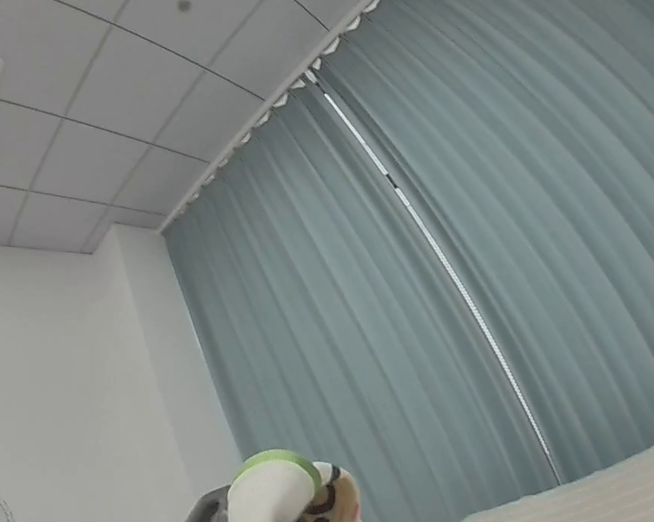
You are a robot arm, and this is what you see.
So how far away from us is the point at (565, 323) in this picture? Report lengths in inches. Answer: 60.7in
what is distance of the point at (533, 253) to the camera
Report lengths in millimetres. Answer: 1639mm
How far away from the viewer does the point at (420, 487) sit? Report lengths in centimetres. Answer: 175.3cm
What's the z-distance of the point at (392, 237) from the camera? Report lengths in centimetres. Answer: 199.3cm
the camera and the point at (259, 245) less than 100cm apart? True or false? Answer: false
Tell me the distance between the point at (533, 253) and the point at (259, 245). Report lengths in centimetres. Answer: 155.3cm
